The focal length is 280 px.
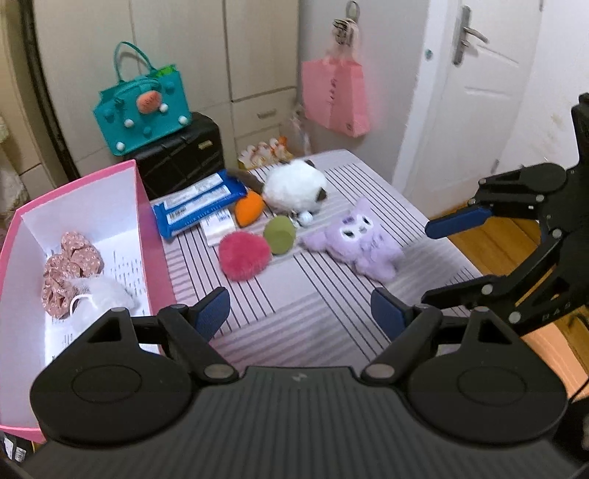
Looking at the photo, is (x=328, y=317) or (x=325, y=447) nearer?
(x=325, y=447)

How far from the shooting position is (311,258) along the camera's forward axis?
1.075 ft

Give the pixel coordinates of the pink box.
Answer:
[147,221]

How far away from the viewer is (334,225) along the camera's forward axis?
32.5 centimetres

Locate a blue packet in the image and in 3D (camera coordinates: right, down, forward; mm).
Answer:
[199, 206], at (-122, -26, 327)

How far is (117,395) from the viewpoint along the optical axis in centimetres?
3.9

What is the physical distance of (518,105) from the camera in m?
0.988

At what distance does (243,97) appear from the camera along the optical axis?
106.8cm

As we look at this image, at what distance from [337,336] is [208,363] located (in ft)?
0.724

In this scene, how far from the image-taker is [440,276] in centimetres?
31.0

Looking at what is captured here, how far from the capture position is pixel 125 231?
334 mm

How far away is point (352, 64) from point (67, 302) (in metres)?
0.951

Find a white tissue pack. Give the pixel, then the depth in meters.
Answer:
(219, 227), 0.331 meters

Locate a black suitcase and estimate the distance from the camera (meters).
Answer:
(184, 155), 0.834 meters

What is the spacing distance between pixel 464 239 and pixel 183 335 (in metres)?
1.455

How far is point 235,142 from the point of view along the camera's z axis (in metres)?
1.192

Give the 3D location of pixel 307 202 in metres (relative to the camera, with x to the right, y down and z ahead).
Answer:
(0.014, -0.031, 0.343)

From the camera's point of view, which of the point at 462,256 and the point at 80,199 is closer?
the point at 80,199

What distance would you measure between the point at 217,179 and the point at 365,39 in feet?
2.487

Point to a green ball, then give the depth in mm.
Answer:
(280, 234), 315 mm

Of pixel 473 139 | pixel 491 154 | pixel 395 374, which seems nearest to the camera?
pixel 395 374

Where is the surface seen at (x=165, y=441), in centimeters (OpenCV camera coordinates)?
(-2.2, 3.6, 3.1)

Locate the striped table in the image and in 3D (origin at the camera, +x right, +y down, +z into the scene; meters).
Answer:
(295, 295), at (-0.002, 0.073, 0.291)
